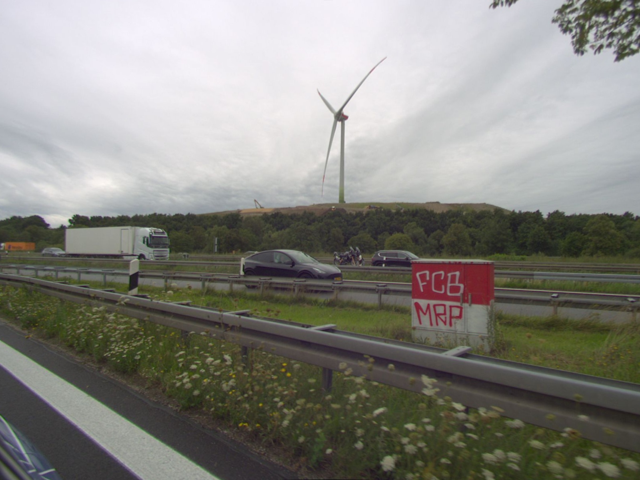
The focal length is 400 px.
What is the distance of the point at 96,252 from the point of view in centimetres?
4656

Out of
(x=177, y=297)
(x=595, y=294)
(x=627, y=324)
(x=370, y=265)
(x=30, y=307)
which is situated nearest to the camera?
(x=627, y=324)

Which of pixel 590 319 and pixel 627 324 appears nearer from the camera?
pixel 627 324

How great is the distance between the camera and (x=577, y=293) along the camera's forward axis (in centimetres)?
835

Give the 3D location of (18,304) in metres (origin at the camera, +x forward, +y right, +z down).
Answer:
(9.03, -6.67, 1.39)

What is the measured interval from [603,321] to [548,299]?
991mm

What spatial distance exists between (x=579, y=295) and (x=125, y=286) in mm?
15865

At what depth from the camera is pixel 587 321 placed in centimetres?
773

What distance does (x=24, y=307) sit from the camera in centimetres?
861

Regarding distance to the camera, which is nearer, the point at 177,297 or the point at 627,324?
the point at 627,324

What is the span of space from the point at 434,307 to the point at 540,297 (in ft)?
12.7

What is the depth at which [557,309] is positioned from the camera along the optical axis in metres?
8.04

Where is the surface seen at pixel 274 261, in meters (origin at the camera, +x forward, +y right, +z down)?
(18.10, -2.04, 0.95)

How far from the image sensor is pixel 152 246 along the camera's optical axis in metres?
44.3

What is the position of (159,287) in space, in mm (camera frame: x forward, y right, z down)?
(15660, -6215, 1783)

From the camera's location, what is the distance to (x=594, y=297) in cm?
808

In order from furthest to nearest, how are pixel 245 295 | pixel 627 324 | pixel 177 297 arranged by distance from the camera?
pixel 177 297
pixel 245 295
pixel 627 324

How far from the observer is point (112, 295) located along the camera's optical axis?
14902mm

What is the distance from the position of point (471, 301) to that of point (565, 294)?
3.24 m

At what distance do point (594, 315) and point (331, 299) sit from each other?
662cm

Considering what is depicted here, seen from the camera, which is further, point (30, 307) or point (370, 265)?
point (370, 265)

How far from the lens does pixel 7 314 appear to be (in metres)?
8.52

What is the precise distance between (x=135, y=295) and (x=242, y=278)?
4596mm
